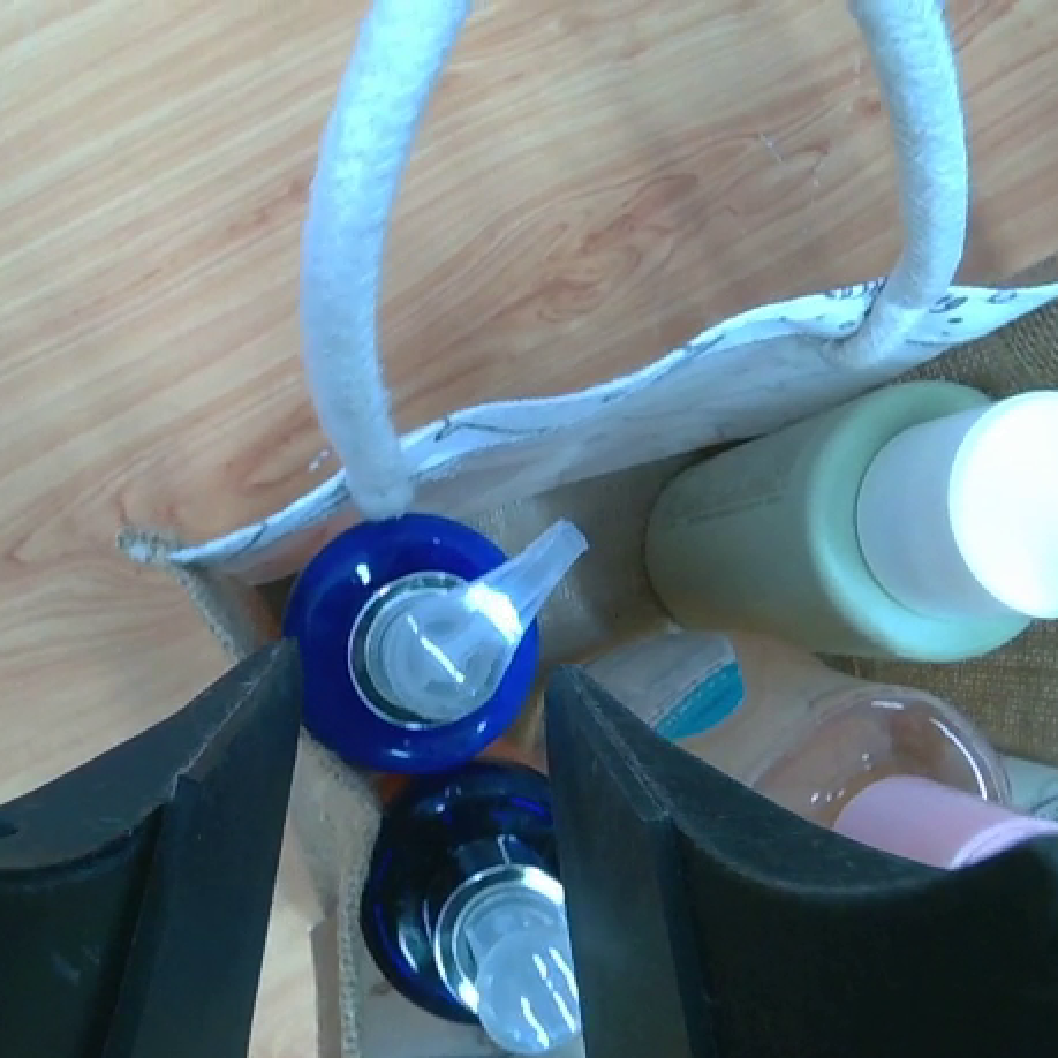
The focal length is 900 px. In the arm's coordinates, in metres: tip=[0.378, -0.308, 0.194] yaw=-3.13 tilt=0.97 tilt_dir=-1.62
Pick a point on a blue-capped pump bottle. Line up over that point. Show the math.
Blue-capped pump bottle: at (411, 641)
Spot straight below the gripper: (420, 673)
Error right in the image: about -0.002 m
Error up in the image: about 0.005 m
Image right, in the arm's axes = (cos(yaw), sin(yaw)) = (cos(-3.13), sin(-3.13)) = (-1.000, -0.012)
Image up, in the arm's axes = (-sin(yaw), cos(yaw)) = (0.012, -1.000)
Move = error right * image right + error up * image up = -0.002 * (-1.000, -0.012) + 0.005 * (0.012, -1.000) = (0.002, -0.005) m
New position = tip + move = (0.378, -0.308) + (0.002, -0.005) = (0.380, -0.313) m
Length of the move = sqrt(0.002^2 + (-0.005)^2) = 0.005 m
Lined up before moving (within 0.02 m)? 0.005 < 0.02, so yes
